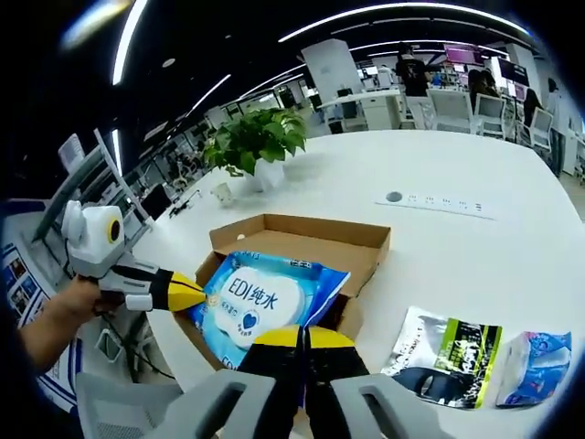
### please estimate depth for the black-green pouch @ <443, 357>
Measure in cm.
Its depth is about 15.7 centimetres.

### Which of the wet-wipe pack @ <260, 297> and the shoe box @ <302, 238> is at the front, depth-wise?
The wet-wipe pack is in front.

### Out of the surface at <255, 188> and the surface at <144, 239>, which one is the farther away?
The farther one is the surface at <144, 239>.

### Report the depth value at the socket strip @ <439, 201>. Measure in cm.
The camera is 34.9 centimetres from the socket strip @ <439, 201>.

